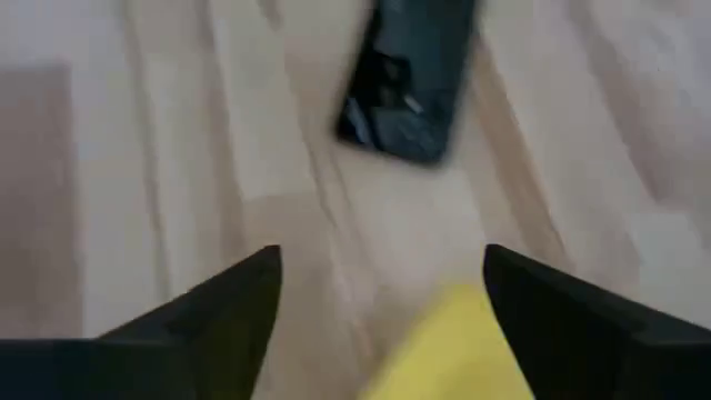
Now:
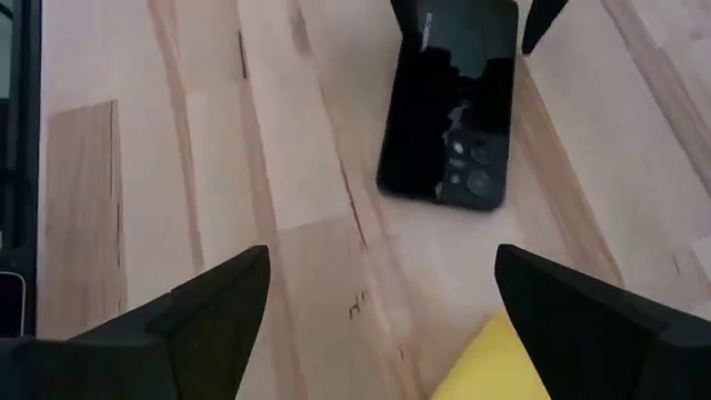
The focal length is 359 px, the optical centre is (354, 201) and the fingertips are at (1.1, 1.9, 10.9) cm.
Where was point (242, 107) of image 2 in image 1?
[208, 81]
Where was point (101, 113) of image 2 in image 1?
[53, 80]
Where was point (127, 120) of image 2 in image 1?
[82, 87]
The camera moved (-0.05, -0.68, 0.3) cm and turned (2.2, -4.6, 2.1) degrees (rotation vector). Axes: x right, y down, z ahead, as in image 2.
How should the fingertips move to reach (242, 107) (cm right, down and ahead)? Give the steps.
Same point in image 1: (208, 81)
Lens distortion: small
With the camera's turn undone = (208, 81) rotated by (-2.2, 4.6, -2.1) degrees = (238, 104)
Shift in x = 238 - 242 = -4 px, too small to triangulate
Estimated depth: about 22.4 cm
Right of the camera = (x - centre x) * depth / focal length = (242 - 354) * 22.4 / 359 = -7.0 cm
Down from the camera = (y - centre y) * depth / focal length = (107 - 201) * 22.4 / 359 = -5.9 cm
Offset = (right, down, depth) - fingertips = (-7.0, -5.9, 22.4) - (1.1, 1.9, 10.9) = (-8.1, -7.8, 11.5) cm
Between the fingers? no
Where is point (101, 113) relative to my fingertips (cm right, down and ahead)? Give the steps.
Same point in image 1: (53, 80)
Lens distortion: small
With the camera's turn undone = (53, 80) rotated by (-2.2, 4.6, -2.1) degrees = (98, 112)
Shift in x = 98 - 101 = -3 px, too small to triangulate
Estimated depth: about 22.5 cm
Right of the camera: about -16.1 cm
Down from the camera: about -5.5 cm
Offset = (right, down, depth) - fingertips = (-16.1, -5.5, 22.5) - (1.1, 1.9, 10.9) = (-17.2, -7.4, 11.6) cm
Between the fingers? no
